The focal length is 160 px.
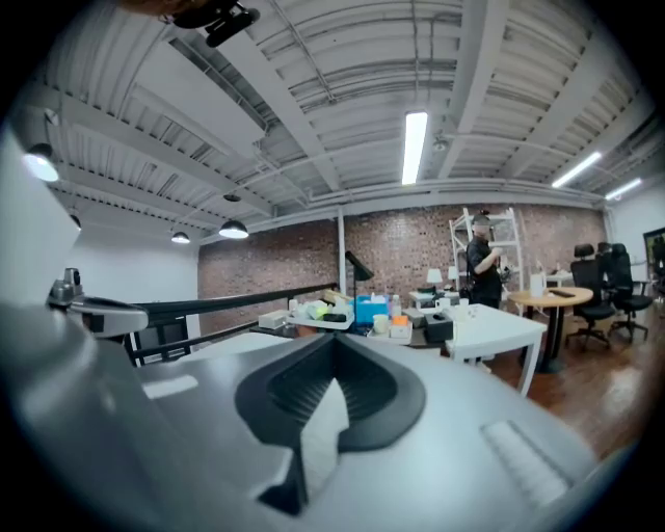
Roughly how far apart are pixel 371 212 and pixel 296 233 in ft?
5.714

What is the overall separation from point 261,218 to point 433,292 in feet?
14.050

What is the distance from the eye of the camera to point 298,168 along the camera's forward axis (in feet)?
8.112

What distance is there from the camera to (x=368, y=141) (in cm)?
193.1

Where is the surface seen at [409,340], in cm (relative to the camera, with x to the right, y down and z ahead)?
(36.4, 39.1, 66.5)

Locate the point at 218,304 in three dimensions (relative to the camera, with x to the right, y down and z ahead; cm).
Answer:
(-72.8, 28.6, 83.2)

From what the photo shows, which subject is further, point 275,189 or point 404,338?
point 275,189

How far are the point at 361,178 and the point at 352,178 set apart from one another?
164 millimetres

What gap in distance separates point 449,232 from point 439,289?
1085mm

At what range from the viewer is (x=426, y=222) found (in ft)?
8.809

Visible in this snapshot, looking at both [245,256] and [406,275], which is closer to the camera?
[406,275]

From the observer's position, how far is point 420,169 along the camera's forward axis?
243.4 cm

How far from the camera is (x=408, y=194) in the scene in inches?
111.10

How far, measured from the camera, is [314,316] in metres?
0.884

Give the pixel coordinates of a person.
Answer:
(482, 260)

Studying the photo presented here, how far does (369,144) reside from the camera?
5.161ft

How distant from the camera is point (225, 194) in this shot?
2170mm

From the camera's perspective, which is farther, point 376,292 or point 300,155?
point 376,292
